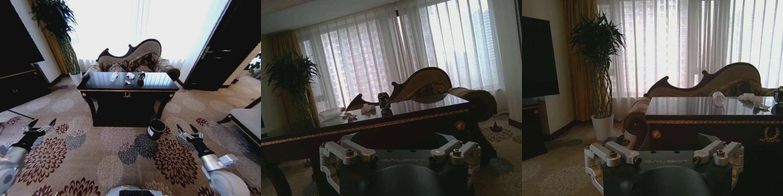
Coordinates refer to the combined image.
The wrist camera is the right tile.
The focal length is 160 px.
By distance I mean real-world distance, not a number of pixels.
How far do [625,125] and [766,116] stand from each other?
3.716 ft

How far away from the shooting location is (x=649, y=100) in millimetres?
2089

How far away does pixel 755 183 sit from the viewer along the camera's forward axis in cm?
80.2

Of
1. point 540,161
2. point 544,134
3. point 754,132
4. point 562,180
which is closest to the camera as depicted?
point 754,132

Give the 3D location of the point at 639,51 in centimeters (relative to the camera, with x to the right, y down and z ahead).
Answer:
(-22.5, -85.6, 284.0)

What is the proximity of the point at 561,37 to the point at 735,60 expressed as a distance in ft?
9.666

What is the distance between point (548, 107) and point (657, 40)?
2.009 m

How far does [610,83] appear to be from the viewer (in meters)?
2.322

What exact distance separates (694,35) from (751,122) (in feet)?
7.838

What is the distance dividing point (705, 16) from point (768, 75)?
1.539 m

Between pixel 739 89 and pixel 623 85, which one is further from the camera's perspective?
pixel 623 85

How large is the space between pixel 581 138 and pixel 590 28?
156.1cm

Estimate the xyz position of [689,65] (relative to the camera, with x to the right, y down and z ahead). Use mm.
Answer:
(666, -601, 2858)

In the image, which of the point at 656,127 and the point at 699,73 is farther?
the point at 699,73

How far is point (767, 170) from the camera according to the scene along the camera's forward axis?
782mm

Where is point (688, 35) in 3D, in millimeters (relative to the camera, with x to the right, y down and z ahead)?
(624, -1103, 2761)

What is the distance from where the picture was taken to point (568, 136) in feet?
8.050

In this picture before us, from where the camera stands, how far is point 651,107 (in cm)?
88.3

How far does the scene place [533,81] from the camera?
1914mm

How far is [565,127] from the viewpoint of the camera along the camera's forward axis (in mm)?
2671

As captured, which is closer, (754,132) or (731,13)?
(754,132)

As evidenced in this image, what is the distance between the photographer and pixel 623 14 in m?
2.741

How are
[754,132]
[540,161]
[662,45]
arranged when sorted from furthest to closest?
[662,45]
[540,161]
[754,132]
